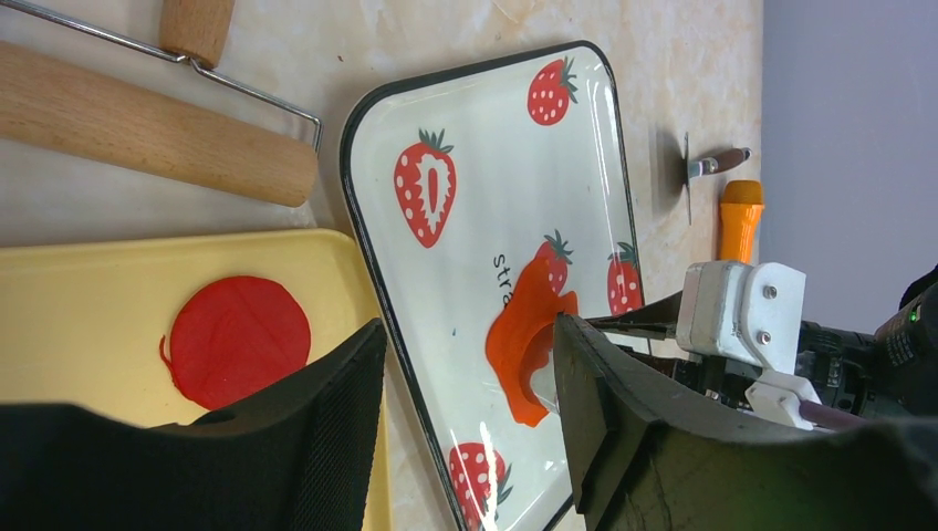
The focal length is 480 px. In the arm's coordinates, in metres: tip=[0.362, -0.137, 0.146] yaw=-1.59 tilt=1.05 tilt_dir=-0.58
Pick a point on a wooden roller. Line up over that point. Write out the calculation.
Wooden roller: pixel (73, 111)
Going straight down, the gripper lands at: (308, 296)
Error right in the picture ≈ -0.091 m
Error up in the picture ≈ 0.070 m
Picture right, in the arm's axes = (cos(yaw), sin(yaw)) = (cos(-1.59), sin(-1.59)) = (-0.019, -1.000)
Picture up, in the arm's axes = (-sin(yaw), cos(yaw)) = (1.000, -0.019)
Move = error right × picture right + error up × picture up = -0.091 × (-0.019, -1.000) + 0.070 × (1.000, -0.019) = (0.072, 0.090) m
Target = tip + move = (0.362, -0.137) + (0.072, 0.090) = (0.434, -0.047) m
Length of the move = √(0.072² + 0.090²) = 0.115 m
Already lined up (within 0.02 m)? 0.115 ≥ 0.02, so no
